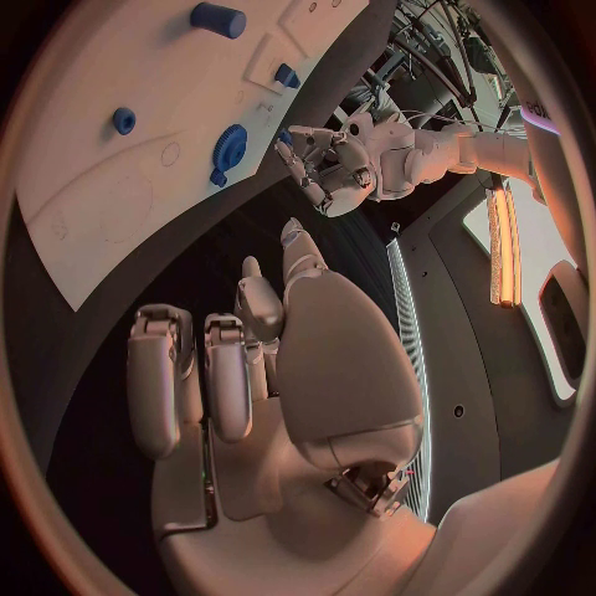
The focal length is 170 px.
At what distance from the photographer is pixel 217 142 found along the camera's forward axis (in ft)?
0.56

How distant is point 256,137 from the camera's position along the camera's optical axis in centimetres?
24.4

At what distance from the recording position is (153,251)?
20.0 cm

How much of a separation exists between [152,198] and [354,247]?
175.4 centimetres

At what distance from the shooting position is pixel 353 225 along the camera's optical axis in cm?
188.1

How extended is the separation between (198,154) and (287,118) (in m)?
0.25

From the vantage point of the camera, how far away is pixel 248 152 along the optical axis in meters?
0.26

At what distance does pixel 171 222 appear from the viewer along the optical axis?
21.2cm

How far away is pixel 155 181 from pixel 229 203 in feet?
0.84

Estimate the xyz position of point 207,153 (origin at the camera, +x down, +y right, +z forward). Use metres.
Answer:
(-0.151, -0.112, 0.171)

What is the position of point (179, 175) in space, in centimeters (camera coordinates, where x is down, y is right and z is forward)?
(-11.6, -13.6, 15.3)

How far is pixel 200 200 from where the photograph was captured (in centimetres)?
22.8

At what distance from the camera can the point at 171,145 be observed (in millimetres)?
115

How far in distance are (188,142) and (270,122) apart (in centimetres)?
17.8

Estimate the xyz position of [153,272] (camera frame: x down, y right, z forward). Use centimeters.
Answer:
(-3.3, -23.9, 22.5)

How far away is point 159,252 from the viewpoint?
0.22 m
